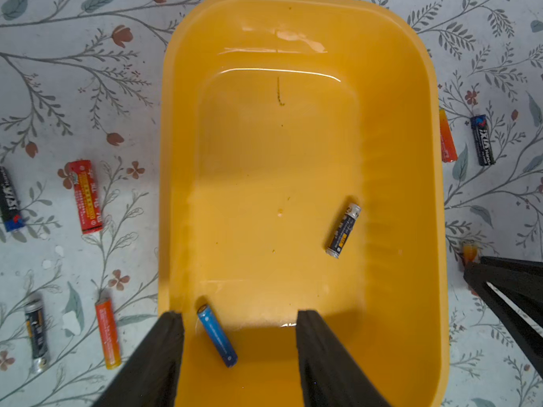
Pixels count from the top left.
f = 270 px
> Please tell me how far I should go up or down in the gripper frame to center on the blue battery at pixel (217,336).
down: 92 mm
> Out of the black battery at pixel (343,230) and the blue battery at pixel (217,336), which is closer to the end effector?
the blue battery
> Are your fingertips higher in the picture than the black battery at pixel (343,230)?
no
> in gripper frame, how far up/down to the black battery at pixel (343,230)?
down: 41 mm
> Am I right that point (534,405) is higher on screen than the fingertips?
no
